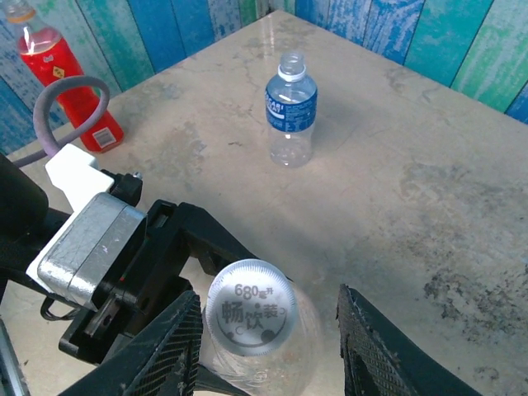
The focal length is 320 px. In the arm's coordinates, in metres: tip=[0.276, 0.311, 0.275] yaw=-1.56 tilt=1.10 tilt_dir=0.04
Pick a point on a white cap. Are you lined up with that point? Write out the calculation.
White cap: pixel (250, 318)
Where the gripper would land if lowered straight down: (269, 306)
Offset right in the image ~ -0.006 m
Offset up in the image ~ -0.003 m
Image right, in the arm's axes = (cos(yaw), sin(yaw)) = (cos(-1.56), sin(-1.56)) = (0.011, -1.000)
Image up, in the arm's axes = (-sin(yaw), cos(yaw)) = (1.000, 0.011)
Move = offset right * image right + offset up * image up = -0.006 * (0.011, -1.000) + (-0.003) * (1.000, 0.011) = (-0.003, 0.006) m
Target = tip + move = (0.276, 0.311) + (-0.003, 0.006) = (0.273, 0.317) m
Length of the move = sqrt((-0.003)**2 + 0.006**2) = 0.007 m
Lined up (within 0.02 m)? 0.007 < 0.02, so yes
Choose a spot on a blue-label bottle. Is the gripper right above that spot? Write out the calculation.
Blue-label bottle: pixel (290, 111)
Where the gripper would land if lowered straight down: (269, 306)
Offset right in the image ~ 0.017 m
Offset up in the image ~ 0.273 m
Image right, in the arm's axes = (cos(yaw), sin(yaw)) = (cos(-1.56), sin(-1.56)) = (0.011, -1.000)
Image up, in the arm's axes = (-sin(yaw), cos(yaw)) = (1.000, 0.011)
Move = offset right * image right + offset up * image up = 0.017 * (0.011, -1.000) + 0.273 * (1.000, 0.011) = (0.273, -0.014) m
Target = tip + move = (0.276, 0.311) + (0.273, -0.014) = (0.549, 0.297) m
Length of the move = sqrt(0.273**2 + (-0.014)**2) = 0.273 m
Lined up (within 0.02 m)? 0.273 >= 0.02, so no
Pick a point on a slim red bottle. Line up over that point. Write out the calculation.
Slim red bottle: pixel (56, 59)
Where the gripper would land if lowered straight down: (269, 306)
Offset right in the image ~ -0.263 m
Offset up in the image ~ 0.329 m
Image right, in the arm's axes = (cos(yaw), sin(yaw)) = (cos(-1.56), sin(-1.56)) = (0.011, -1.000)
Image up, in the arm's axes = (-sin(yaw), cos(yaw)) = (1.000, 0.011)
Move = offset right * image right + offset up * image up = -0.263 * (0.011, -1.000) + 0.329 * (1.000, 0.011) = (0.326, 0.267) m
Target = tip + move = (0.276, 0.311) + (0.326, 0.267) = (0.602, 0.578) m
Length of the move = sqrt(0.326**2 + 0.267**2) = 0.421 m
Lined up before the move (within 0.02 m)? 0.421 >= 0.02, so no
